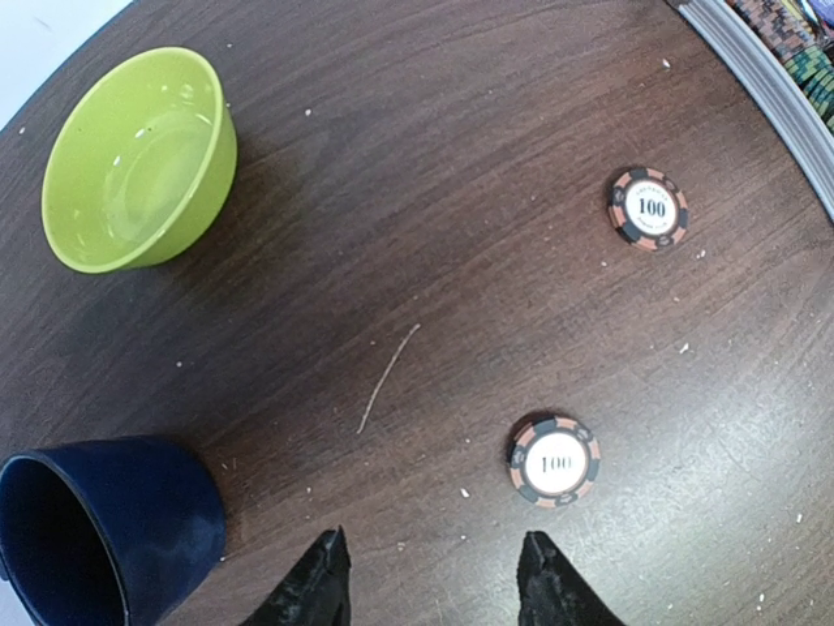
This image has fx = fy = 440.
Give the horizontal offset in the image from the fingertips to the green bowl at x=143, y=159.
Answer:
159 mm to the left
Give the horizontal offset in the image from the fingertips to the dark blue cylindrical mug.
Answer:
108 mm to the left
Quick check: fingertips to the dark blue cylindrical mug, along the approach axis, how far?
Answer:
10 mm
How far forward is the green bowl, measured from the fingertips along where the gripper points?
Answer:
151 mm
Which one, up or down in the camera frame, makes the tool point straight at the dark blue cylindrical mug?
Answer:
Down
